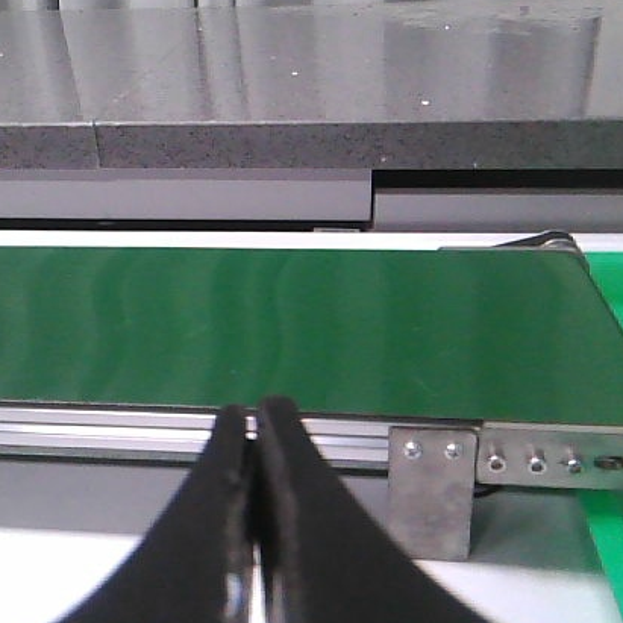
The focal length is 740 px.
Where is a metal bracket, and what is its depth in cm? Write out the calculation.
Position in the image: (429, 458)
Edge pixels: (389, 490), (471, 495)
Apparent span = √((471 - 389)² + (495 - 490)²) = 82 px
True span ≈ 3.2 cm
Distance from the camera = focal length · true span / apparent span = 740 · 3.2 / 82 = 28.9 cm
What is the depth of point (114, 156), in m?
0.599
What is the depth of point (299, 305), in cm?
37.7
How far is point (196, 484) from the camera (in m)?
0.088
